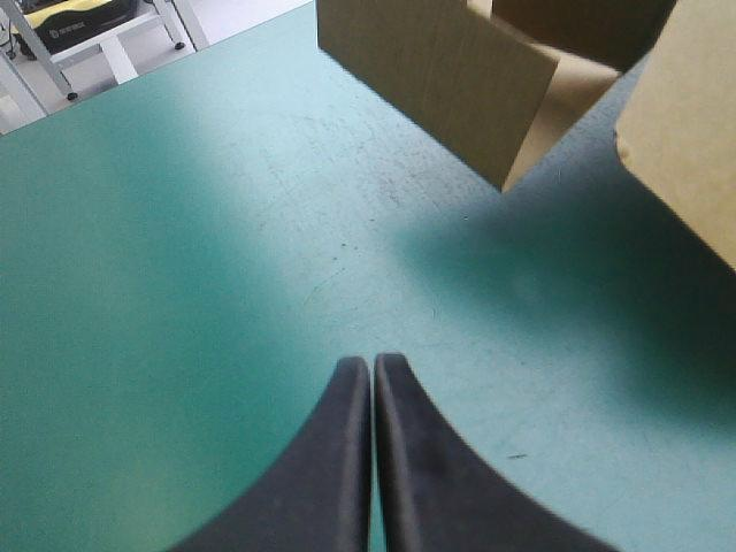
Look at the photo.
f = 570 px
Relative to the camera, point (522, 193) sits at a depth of 402 mm.
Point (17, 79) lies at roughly 1657 mm from the camera.
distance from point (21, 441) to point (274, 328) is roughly 167 mm
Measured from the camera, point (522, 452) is 280 mm away.
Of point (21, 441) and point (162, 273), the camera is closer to point (21, 441).
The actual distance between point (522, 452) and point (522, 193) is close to 188 mm.
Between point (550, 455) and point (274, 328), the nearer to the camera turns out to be point (550, 455).
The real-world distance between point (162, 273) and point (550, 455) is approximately 298 mm.
